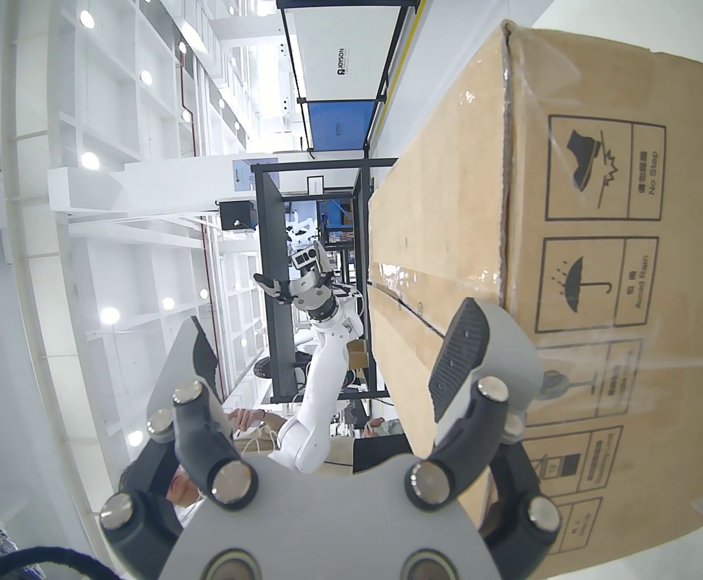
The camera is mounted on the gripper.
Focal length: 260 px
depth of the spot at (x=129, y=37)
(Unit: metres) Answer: 2.933 m
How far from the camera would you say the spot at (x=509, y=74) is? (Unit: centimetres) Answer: 7.8 cm
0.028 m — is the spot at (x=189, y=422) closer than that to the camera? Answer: no
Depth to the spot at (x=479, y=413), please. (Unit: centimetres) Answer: 6.7 cm
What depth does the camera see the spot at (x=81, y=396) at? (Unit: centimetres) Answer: 233.4 cm
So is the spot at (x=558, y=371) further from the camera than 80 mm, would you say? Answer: yes
